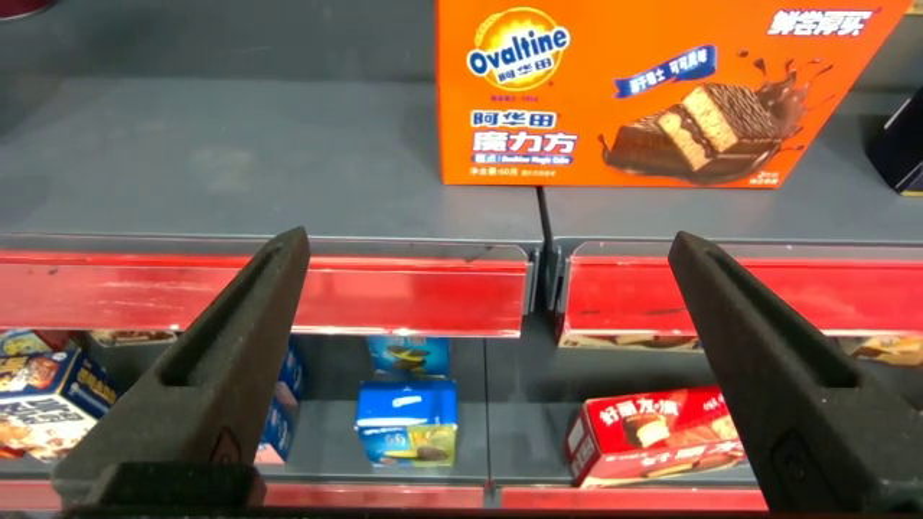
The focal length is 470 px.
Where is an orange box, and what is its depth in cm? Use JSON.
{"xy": [655, 92], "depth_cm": 20.2}
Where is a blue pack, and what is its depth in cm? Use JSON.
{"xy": [408, 410], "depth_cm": 47.6}
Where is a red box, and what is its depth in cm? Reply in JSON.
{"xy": [645, 434], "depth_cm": 47.5}
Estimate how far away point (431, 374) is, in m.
0.603
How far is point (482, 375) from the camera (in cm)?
62.2
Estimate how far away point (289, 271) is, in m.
0.108
